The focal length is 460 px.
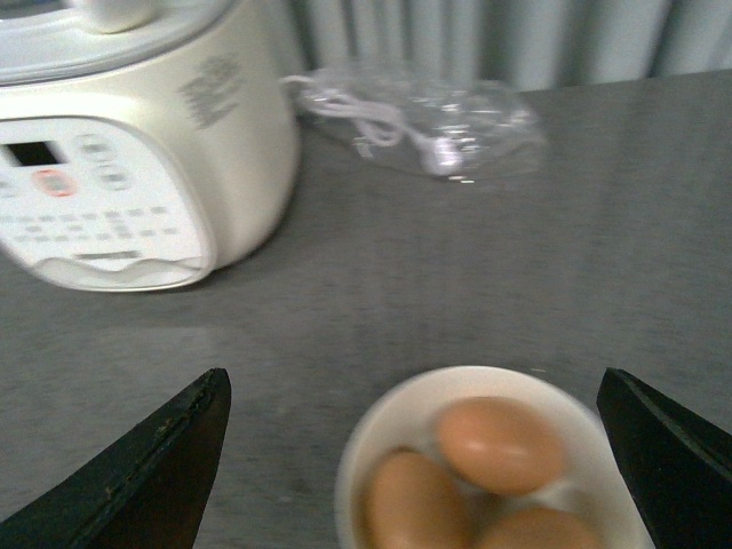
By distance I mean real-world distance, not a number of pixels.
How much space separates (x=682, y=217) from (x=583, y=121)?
163 mm

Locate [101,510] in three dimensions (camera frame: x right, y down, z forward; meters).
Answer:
(-0.037, 0.032, 0.063)

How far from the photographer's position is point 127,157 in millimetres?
249

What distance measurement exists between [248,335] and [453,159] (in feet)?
0.749

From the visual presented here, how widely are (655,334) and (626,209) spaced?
125 mm

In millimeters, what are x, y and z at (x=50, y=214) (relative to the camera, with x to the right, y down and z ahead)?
(-197, -41, 281)

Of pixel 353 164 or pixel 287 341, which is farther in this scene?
pixel 353 164

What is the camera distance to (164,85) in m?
0.241

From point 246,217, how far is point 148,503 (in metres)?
0.262

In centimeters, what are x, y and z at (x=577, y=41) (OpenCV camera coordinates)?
(22.7, -25.8, 48.8)

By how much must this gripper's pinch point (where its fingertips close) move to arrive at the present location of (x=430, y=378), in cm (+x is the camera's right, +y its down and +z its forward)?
(2.2, 2.4, 11.8)

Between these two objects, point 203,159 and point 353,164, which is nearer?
point 203,159

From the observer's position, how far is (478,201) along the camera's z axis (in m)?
0.388

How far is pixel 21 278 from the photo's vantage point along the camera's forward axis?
39.3 centimetres

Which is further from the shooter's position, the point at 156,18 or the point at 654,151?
the point at 654,151

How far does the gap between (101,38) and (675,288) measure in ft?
1.229

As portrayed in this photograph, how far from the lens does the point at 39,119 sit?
0.235 m

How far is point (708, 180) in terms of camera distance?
37.2cm

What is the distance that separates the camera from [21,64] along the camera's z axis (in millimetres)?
231

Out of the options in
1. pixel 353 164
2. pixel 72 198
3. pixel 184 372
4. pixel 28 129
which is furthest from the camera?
pixel 353 164

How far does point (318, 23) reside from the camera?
455 mm

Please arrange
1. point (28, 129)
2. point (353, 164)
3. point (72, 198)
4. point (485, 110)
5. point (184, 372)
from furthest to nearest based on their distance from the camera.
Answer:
point (353, 164)
point (485, 110)
point (184, 372)
point (72, 198)
point (28, 129)

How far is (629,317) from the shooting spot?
11.34 inches

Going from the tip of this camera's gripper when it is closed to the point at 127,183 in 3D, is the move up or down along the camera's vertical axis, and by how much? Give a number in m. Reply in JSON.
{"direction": "up", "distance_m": 0.078}

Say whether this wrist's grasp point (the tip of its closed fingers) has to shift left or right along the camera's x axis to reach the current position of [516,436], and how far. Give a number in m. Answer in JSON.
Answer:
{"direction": "right", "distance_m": 0.058}

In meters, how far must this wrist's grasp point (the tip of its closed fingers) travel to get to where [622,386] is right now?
0.045

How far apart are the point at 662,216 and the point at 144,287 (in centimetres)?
39.2
